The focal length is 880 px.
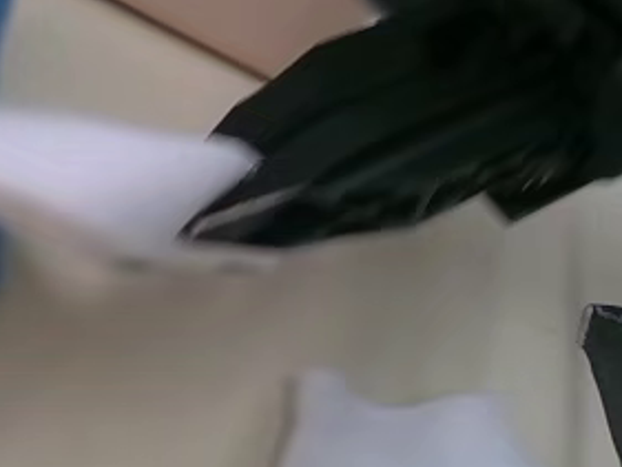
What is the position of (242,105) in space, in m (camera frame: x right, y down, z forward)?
(-0.012, -0.021, 0.145)

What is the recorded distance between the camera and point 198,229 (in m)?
0.130

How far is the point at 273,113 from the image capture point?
0.472 ft

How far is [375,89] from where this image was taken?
6.00 inches

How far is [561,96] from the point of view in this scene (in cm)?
16.0

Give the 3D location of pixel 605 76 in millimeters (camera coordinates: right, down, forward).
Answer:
(47, -25, 149)

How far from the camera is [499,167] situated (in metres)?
0.154

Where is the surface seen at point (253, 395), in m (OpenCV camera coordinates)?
(-0.015, 0.042, 0.226)

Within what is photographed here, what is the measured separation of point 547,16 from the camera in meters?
0.152

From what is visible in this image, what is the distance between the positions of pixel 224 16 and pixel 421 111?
198mm

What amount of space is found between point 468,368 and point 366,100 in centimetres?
14.6

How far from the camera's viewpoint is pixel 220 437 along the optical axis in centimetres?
21.1

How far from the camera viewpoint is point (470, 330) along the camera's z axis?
291mm

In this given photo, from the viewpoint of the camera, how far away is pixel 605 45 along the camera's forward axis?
5.75 inches
